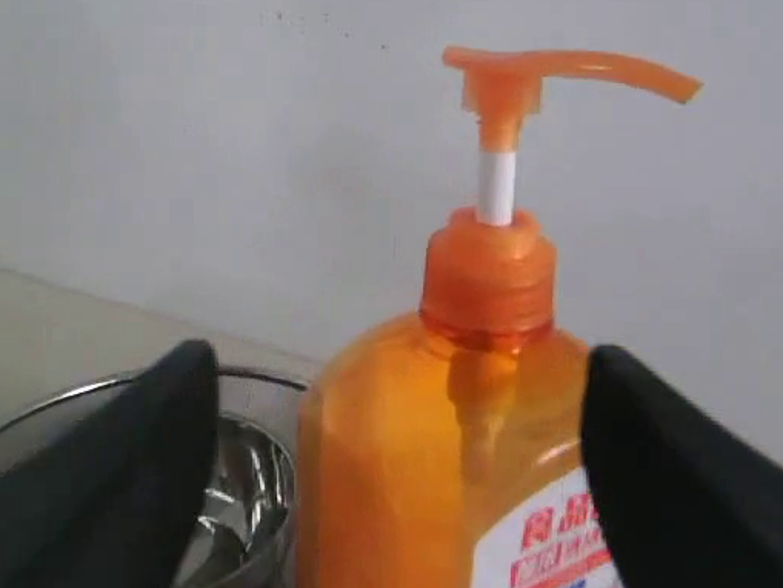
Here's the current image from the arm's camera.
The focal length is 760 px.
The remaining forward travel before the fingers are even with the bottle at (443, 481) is 0.04 metres.
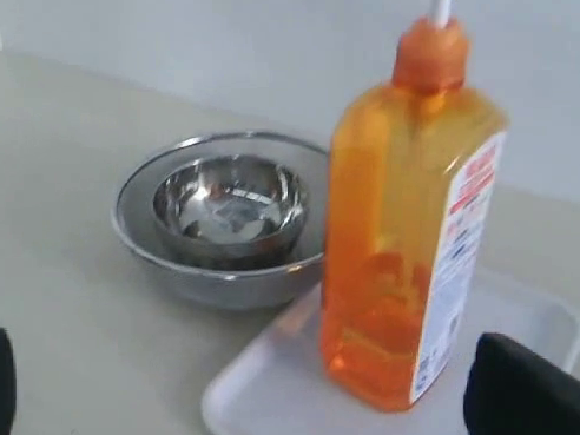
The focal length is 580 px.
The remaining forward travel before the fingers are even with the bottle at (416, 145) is 0.18 metres.
